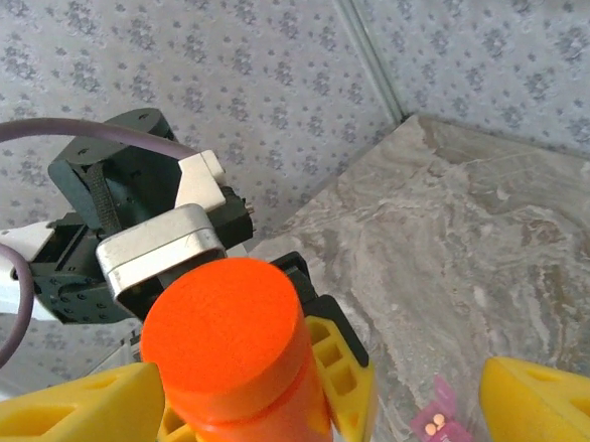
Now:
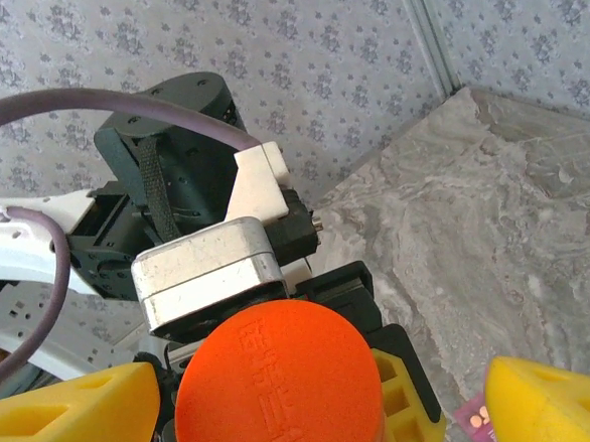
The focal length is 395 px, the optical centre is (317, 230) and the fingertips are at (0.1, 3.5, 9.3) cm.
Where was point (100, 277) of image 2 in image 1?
[61, 301]
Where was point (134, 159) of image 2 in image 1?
[85, 185]
